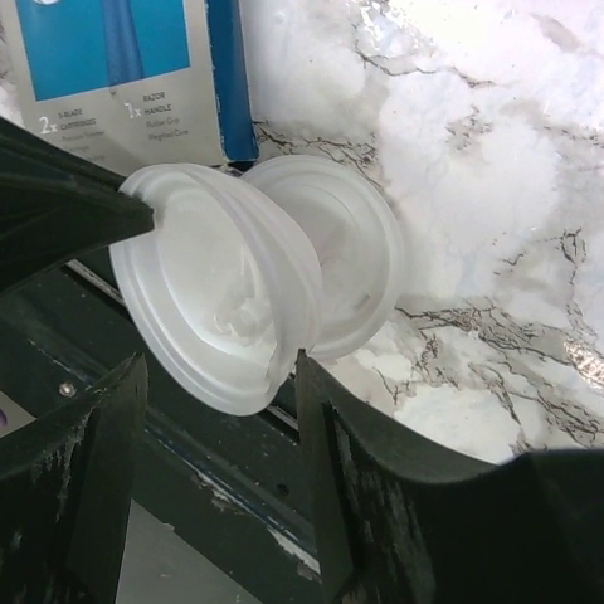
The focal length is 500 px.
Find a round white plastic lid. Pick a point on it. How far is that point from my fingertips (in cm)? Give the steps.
Where the fingertips would meet: at (219, 370), depth ≈ 14.9 cm
Round white plastic lid: at (346, 219), depth ≈ 21.6 cm
Forward = object depth - fingertip depth = 21.6 - 14.9 = 6.7 cm
Right of the fingertips ≈ 5.3 cm
Down from the fingertips ≈ -5.7 cm
Distance = sqrt(forward^2 + right^2 + down^2) = sqrt(6.7^2 + 5.3^2 + (-5.7)^2) = 10.3 cm
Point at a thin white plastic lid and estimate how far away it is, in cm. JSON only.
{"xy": [220, 286], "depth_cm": 18.1}
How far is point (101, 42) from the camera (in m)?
0.220
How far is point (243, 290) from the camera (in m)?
0.171
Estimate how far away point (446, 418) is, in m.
0.237
